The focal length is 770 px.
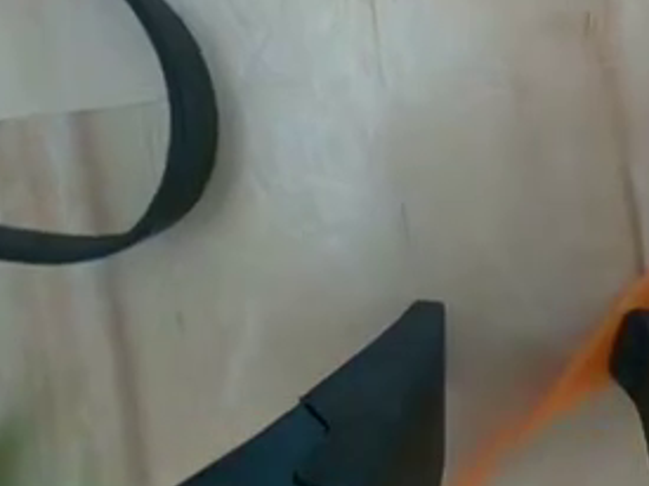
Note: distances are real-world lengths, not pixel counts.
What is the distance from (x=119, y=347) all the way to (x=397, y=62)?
2.16 inches

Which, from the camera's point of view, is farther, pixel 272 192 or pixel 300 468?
pixel 272 192

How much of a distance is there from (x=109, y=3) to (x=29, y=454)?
0.064 m

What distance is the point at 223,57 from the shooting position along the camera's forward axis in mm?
107

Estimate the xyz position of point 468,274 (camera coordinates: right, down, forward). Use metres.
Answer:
(0.020, 0.004, 0.103)

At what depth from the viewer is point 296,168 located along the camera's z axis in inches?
4.19

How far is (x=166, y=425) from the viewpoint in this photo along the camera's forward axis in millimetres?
114

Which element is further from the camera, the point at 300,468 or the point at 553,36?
the point at 553,36

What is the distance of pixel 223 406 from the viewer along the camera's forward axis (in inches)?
4.41

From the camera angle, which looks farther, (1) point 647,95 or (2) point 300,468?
(1) point 647,95

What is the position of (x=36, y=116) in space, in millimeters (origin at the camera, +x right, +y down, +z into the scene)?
(-38, -17, 113)

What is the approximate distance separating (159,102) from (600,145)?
6.0cm

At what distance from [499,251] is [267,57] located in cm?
4.1

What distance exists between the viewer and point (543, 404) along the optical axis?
0.102 meters

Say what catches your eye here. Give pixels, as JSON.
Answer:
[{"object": "black band", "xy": [79, 142]}]

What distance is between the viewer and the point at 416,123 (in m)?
0.102

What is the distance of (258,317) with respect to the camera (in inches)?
4.31

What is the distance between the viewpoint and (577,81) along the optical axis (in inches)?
3.82
